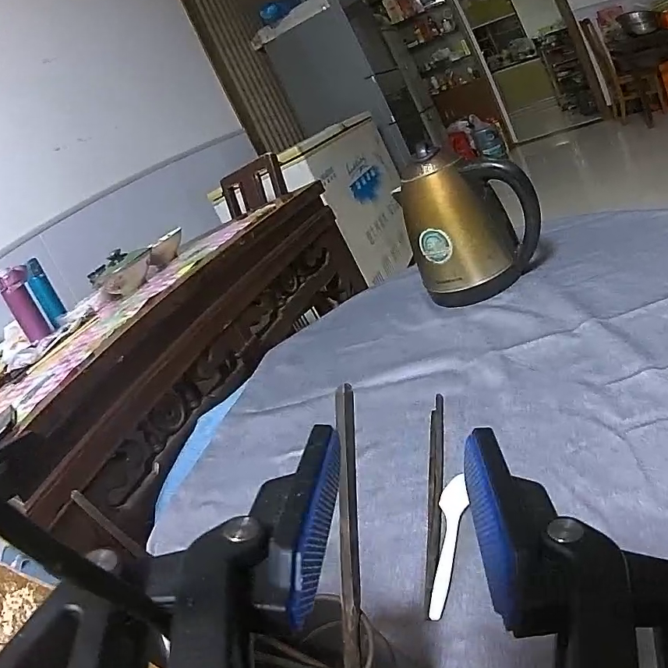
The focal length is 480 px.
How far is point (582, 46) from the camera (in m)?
3.734
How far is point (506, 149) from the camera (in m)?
4.249
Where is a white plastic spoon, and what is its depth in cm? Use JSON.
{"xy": [451, 504], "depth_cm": 37.3}
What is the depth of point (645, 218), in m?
0.675
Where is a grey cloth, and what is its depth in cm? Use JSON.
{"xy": [646, 374], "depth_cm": 40.4}
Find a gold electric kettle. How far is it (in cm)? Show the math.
Pixel: (468, 254)
Opposite edges: (451, 150), (497, 292)
Size in pixels = √((497 - 451)² + (292 - 150)²) = 149 px
Real size ≈ 20.9 cm
Depth = focal length · real size / size in pixels = 480 · 20.9 / 149 = 67.3 cm
